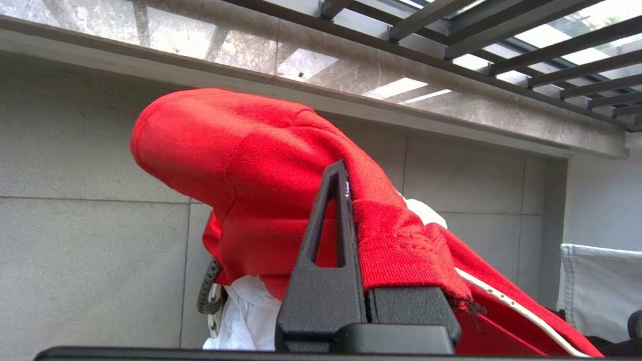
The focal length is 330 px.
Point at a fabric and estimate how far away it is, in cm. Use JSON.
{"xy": [600, 287], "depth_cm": 64.2}
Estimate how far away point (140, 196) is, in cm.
69.5
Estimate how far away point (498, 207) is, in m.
1.236
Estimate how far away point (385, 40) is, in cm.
55.2
